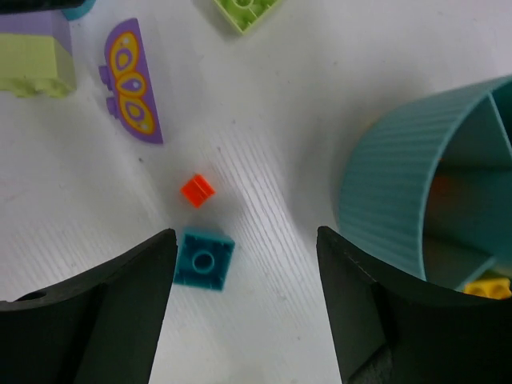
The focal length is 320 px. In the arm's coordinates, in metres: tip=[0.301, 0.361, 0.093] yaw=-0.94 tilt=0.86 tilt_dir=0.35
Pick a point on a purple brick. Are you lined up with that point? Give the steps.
Purple brick: pixel (46, 23)
Where the gripper would land if lowered straight down: (219, 218)
Offset right in the image ≈ -0.087 m
Offset up in the image ≈ 0.100 m
Image right, in the arm's axes = (cos(yaw), sin(yaw)) = (cos(-0.94), sin(-0.94)) = (0.590, -0.808)
Image up, in the arm's axes = (-sin(yaw), cos(yaw)) = (0.808, 0.590)
Move = offset right · image right + offset up · image up = -0.087 · (0.590, -0.808) + 0.100 · (0.808, 0.590) = (0.029, 0.129) m
Target = tip + move = (0.301, 0.361) + (0.029, 0.129) = (0.330, 0.490) m
Distance to move = √(0.029² + 0.129²) = 0.132 m
Lined up (within 0.02 m)? 0.132 ≥ 0.02, so no
